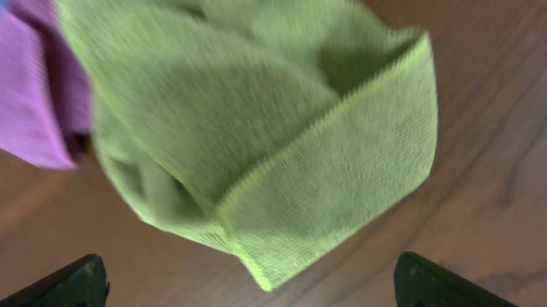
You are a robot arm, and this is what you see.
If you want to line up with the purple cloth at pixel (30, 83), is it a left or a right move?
left
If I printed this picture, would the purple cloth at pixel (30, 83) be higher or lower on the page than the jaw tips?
higher
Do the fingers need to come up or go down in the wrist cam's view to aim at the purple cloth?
up
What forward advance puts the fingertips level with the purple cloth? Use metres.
0.082m
